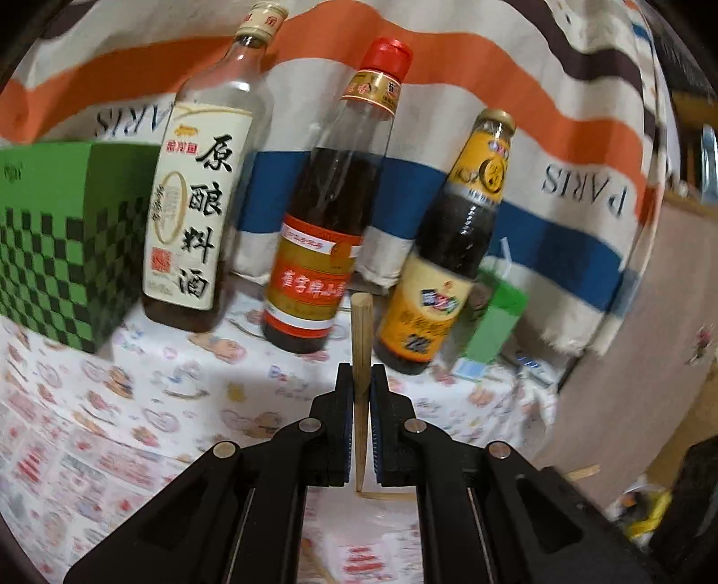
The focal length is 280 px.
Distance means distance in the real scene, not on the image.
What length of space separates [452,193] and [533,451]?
0.394 metres

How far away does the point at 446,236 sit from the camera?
198 mm

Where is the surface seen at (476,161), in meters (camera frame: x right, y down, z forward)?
(0.091, -0.106, 0.178)

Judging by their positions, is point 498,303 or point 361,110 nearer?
point 361,110

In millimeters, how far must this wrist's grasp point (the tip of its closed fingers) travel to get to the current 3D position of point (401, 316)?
104

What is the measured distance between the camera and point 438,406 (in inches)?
9.54

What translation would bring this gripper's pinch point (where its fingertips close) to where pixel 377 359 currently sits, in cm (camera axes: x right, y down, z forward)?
(1.8, 1.9, 11.5)

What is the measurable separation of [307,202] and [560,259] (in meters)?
0.254

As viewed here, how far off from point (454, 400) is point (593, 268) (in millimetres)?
193

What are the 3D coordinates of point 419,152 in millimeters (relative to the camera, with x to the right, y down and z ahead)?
(50, -118, 193)

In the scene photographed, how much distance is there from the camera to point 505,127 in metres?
0.168

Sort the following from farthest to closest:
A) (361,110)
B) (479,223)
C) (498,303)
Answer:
(498,303)
(479,223)
(361,110)

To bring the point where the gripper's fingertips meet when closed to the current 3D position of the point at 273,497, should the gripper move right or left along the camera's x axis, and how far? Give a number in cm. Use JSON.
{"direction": "left", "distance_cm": 1.9}

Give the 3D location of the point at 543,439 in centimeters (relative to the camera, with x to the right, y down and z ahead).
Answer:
(27.8, 20.7, 30.4)

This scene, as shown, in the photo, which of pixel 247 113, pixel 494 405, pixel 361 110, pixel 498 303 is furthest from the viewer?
pixel 494 405

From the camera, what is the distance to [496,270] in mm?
282

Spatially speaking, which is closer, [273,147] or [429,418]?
[273,147]

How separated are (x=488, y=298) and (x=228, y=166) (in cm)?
23.9

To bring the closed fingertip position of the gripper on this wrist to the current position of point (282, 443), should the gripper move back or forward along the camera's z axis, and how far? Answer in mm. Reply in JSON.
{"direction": "back", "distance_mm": 61}

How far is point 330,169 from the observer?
0.168 metres

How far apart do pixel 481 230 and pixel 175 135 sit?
0.227m

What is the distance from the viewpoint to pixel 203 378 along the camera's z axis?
170 mm

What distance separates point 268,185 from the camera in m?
0.183

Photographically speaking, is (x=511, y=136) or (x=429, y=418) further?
(x=429, y=418)

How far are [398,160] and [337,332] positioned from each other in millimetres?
165

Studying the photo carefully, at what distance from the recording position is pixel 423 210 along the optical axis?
0.211m

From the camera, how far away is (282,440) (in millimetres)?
70
